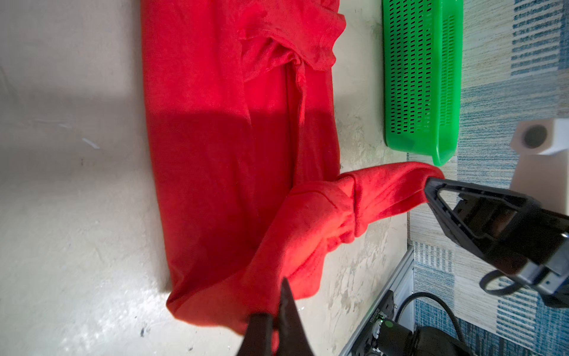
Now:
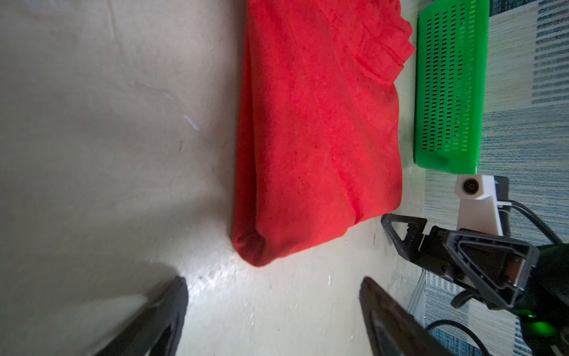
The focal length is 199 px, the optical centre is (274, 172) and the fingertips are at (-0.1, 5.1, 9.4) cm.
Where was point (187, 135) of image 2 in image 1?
[88, 153]
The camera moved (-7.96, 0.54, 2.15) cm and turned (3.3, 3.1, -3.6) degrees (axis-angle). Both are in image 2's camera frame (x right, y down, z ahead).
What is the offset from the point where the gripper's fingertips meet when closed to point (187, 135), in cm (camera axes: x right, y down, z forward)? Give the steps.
Match in image 1: (88, 153)
Lens distortion: small
With the camera's turn undone = (88, 153) rotated by (-3.3, -3.1, 3.6) degrees = (69, 151)
Shift in x = 69 - 187 = -118 px
Pixels from centre = 69 - 274 = -205 px
Depth = (focal length × move right - pixels from centre × move ahead) / shift = (199 × (-7.96) - (-205) × 2.15) / (-118) = (-1584.04 - (-440.75)) / (-118) = -1143.29 / (-118) = 9.7 cm
Right of the camera = (x - centre x) × depth / focal length = (187 - 274) × 9.7 / 199 = -4.2 cm
Down from the camera = (y - centre y) × depth / focal length = (135 - 172) × 9.7 / 199 = -1.8 cm
Offset = (right, down, depth) - fingertips = (-4.2, -1.8, 9.7) - (-0.1, 5.1, 9.4) = (-4.1, -6.9, 0.3) cm
If I closed now, would that point be between the fingertips? no
